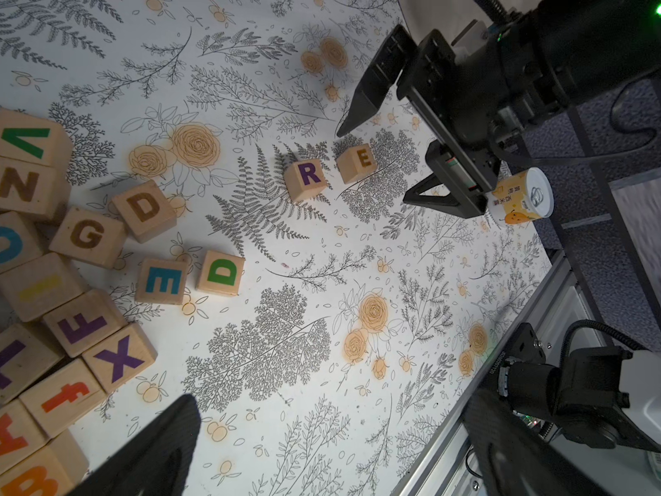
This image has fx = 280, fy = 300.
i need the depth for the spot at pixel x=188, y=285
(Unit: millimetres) Roughly 231 mm.
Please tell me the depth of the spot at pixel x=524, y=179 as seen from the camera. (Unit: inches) I'd say 16.3 in.
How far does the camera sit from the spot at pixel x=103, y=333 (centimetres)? 17.7 cm.
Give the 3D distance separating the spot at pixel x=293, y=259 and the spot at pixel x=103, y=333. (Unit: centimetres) I get 15.4 cm.
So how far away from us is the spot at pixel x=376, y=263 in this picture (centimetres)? 32.9 cm from the camera.
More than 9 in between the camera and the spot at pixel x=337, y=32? yes
